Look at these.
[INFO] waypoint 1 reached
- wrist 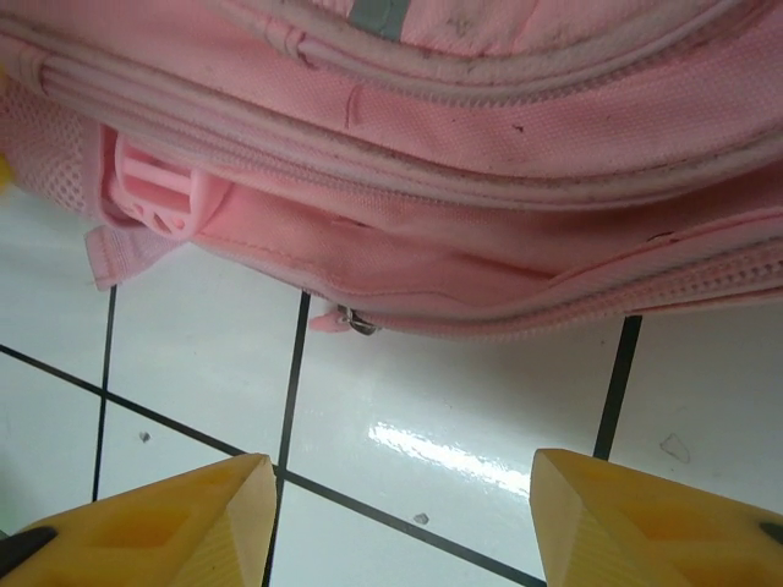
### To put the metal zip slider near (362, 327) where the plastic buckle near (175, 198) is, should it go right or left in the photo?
left

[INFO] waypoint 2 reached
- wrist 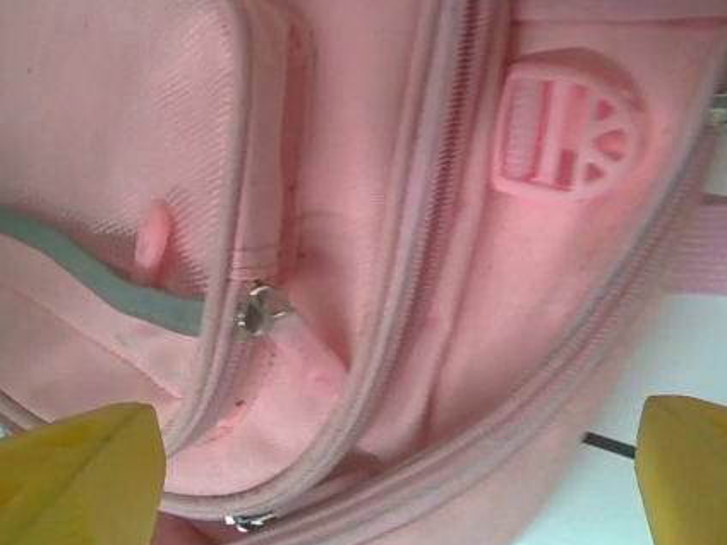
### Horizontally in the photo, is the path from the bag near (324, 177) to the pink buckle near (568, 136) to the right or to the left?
right

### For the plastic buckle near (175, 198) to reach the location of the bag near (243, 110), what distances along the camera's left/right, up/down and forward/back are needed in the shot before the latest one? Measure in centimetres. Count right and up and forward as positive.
[+2.8, +1.5, -2.7]

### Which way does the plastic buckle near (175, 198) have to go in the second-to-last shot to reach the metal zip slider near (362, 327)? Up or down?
down

